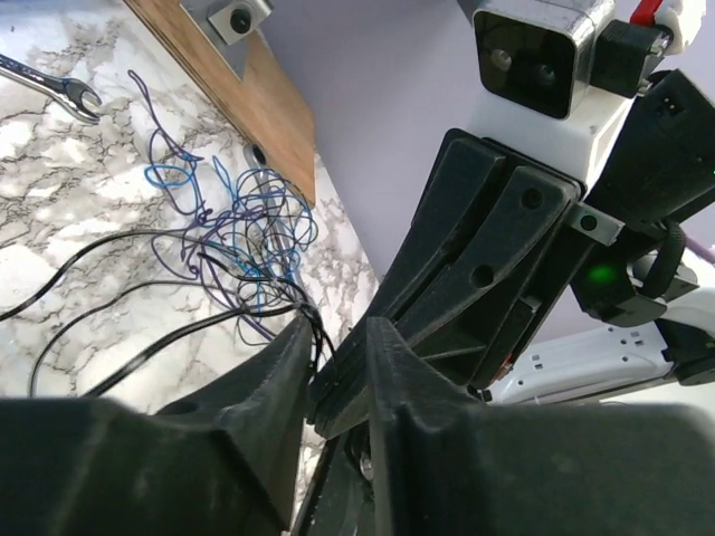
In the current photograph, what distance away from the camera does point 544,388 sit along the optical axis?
0.469 m

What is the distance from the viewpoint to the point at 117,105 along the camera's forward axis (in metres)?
0.330

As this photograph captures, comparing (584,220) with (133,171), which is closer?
(584,220)

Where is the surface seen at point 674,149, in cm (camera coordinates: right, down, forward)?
(14.2, -5.6, 19.6)

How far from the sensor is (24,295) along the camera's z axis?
220mm

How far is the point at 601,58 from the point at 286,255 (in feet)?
1.275

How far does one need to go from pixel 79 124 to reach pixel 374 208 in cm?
53.3

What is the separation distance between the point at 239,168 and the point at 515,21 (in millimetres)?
372

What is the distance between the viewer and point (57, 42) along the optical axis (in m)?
0.297

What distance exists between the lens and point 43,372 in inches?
8.50

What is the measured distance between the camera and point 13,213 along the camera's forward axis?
23.0 centimetres

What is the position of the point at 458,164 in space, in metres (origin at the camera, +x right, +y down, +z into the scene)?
(0.039, -0.043, 0.172)

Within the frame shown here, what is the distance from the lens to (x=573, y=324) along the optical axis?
2.652ft

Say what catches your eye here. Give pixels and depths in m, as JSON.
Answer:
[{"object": "small silver open-ended wrench", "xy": [56, 87], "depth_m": 0.281}]

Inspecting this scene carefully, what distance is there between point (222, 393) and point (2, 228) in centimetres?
21.6

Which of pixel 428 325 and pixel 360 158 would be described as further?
pixel 360 158

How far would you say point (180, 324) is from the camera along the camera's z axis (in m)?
0.313

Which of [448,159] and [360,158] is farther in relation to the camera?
[360,158]
